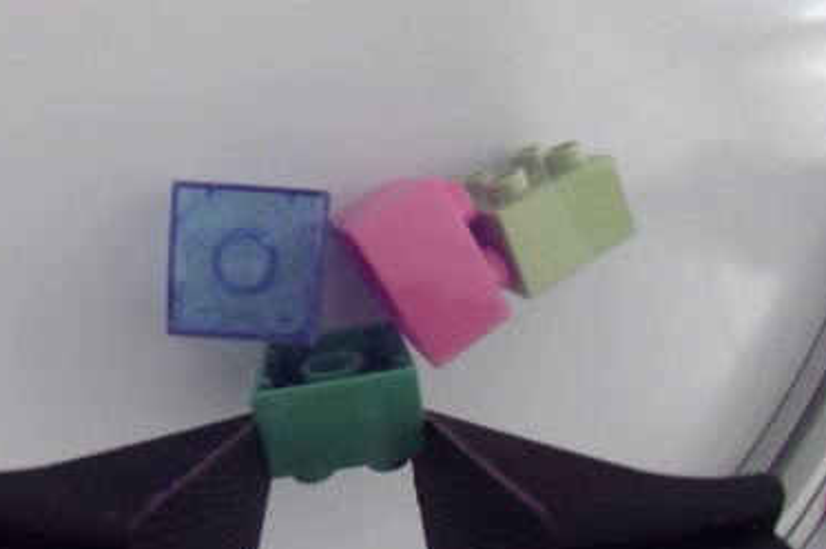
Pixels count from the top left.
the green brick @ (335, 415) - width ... 1.2 inches
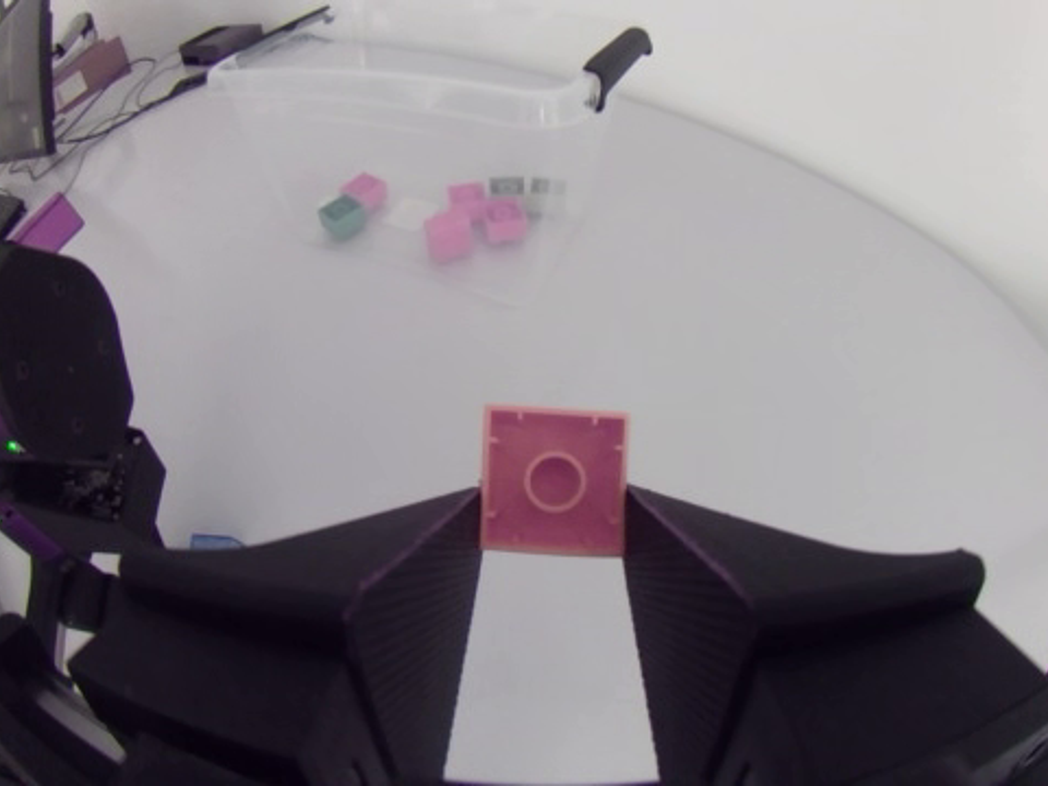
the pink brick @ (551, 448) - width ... 1.1 inches
